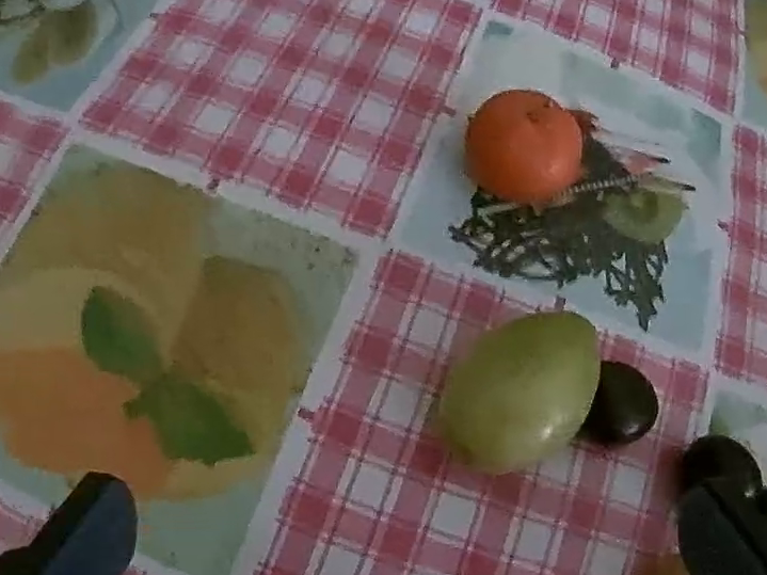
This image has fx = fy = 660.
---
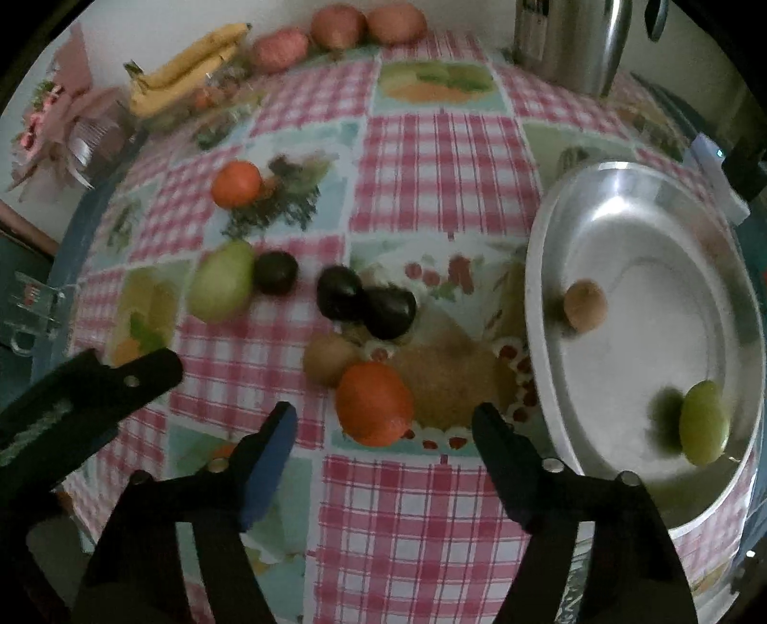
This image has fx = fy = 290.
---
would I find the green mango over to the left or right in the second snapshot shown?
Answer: Left
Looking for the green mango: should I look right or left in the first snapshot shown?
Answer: Right
